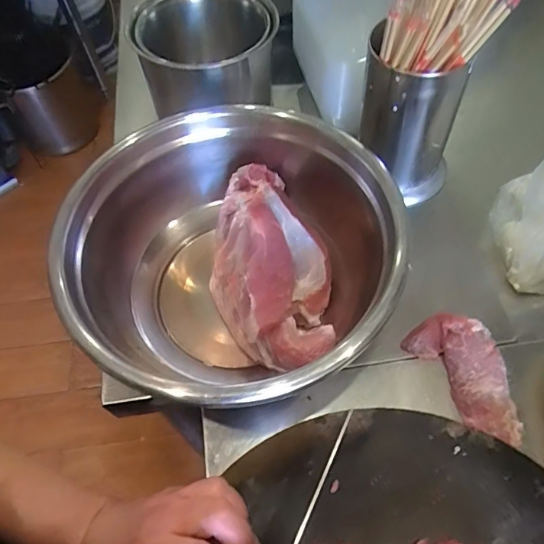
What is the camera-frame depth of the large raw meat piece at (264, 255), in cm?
43.0
